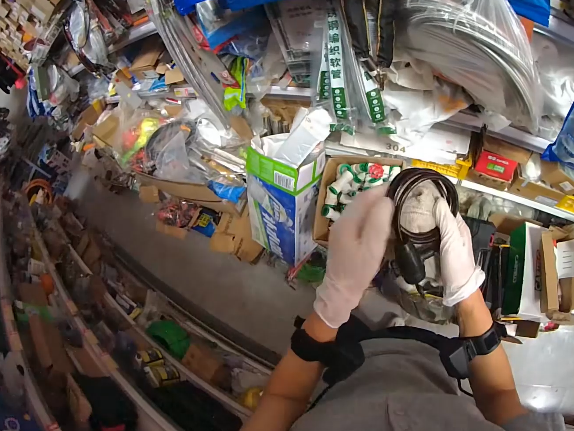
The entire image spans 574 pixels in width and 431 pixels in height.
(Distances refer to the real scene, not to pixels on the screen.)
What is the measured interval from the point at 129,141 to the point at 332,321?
122.1 centimetres

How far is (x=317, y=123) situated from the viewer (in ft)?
2.393

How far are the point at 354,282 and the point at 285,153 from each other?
0.635 m

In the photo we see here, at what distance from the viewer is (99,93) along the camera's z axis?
1.271 meters

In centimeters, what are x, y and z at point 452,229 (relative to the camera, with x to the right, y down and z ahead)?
(18.7, 1.7, 26.6)

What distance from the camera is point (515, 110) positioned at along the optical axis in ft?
0.962

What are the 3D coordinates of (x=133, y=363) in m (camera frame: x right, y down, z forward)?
(-0.610, 0.563, 0.801)

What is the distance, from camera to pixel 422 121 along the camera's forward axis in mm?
549

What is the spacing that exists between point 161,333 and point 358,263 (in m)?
1.161

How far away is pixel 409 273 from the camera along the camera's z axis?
0.955ft

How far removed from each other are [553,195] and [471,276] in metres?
0.774

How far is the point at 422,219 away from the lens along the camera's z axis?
29.1 centimetres

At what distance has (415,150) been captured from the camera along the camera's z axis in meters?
0.792

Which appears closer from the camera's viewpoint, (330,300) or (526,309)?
(330,300)

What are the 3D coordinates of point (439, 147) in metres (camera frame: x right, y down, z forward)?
(0.470, -0.213, 0.722)

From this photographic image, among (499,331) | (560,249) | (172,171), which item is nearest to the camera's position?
(499,331)

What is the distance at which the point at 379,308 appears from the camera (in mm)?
1255

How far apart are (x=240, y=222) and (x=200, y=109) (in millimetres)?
549

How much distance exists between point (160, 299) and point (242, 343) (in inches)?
20.17

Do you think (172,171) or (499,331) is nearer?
(499,331)

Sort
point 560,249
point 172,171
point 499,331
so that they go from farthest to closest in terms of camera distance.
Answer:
1. point 172,171
2. point 560,249
3. point 499,331

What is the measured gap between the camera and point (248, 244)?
1.294 meters
